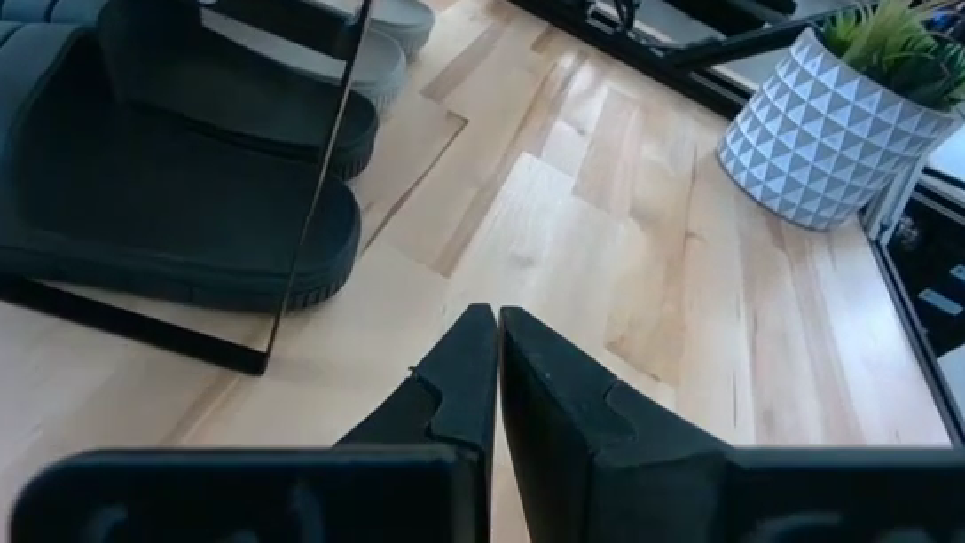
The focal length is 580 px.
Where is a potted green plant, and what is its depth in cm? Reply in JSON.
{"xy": [848, 114], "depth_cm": 46.6}
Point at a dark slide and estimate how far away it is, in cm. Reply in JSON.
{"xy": [47, 181], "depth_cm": 22.0}
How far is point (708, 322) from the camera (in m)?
0.385
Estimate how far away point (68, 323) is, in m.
0.217
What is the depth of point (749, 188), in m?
0.545
